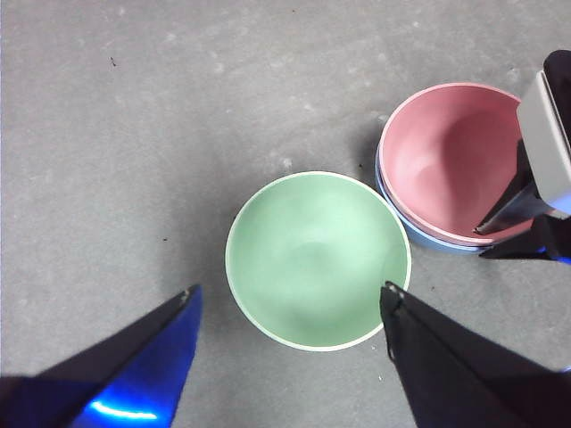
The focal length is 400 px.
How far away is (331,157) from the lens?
44.9cm

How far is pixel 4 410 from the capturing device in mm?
53

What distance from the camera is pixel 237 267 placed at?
13.56 inches

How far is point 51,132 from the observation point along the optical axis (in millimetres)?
470

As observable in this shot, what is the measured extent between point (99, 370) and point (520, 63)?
1.846 feet

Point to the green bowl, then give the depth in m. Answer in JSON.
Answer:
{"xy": [318, 259], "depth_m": 0.398}

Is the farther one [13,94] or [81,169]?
[13,94]

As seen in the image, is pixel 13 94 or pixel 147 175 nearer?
pixel 147 175

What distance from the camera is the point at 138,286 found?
396 mm

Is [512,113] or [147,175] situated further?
[147,175]

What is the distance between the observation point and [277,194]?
36.3 centimetres

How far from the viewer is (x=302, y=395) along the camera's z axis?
1.167 feet

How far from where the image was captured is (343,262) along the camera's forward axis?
39.2 centimetres

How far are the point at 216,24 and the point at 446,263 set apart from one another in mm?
411

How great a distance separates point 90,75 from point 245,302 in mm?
368

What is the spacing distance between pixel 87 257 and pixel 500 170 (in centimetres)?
41.0

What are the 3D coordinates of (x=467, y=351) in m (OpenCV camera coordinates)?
(0.037, 0.029, 0.086)

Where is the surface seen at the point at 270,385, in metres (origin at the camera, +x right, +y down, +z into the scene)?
(-0.019, 0.151, 0.359)
